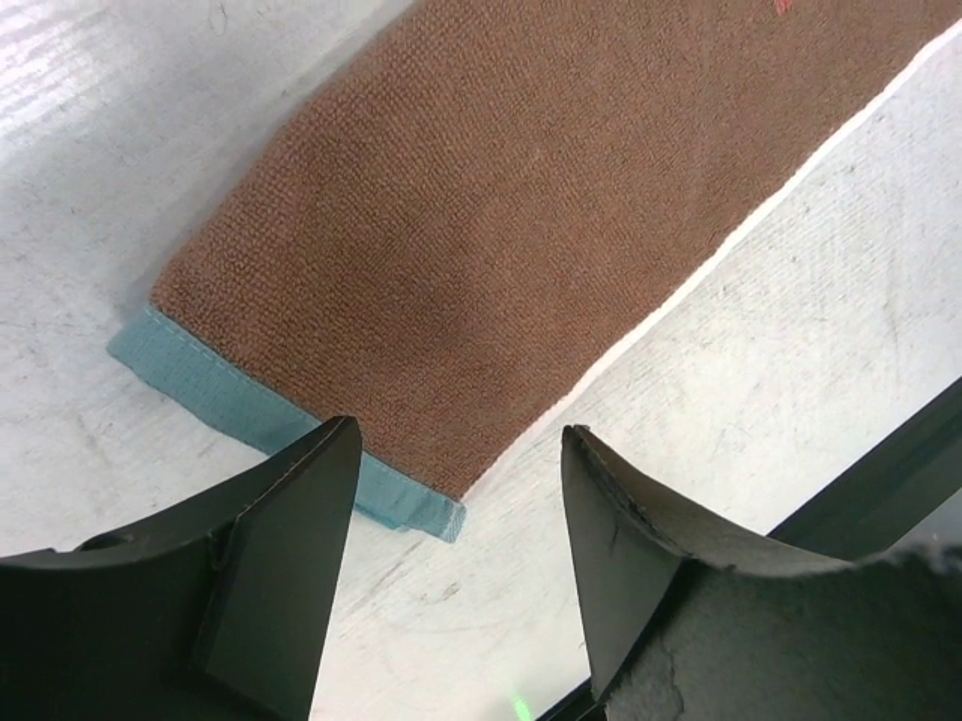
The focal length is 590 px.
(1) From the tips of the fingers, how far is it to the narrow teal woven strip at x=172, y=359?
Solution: About 7.7 centimeters
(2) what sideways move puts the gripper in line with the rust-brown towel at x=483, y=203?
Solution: 0.6 centimeters right
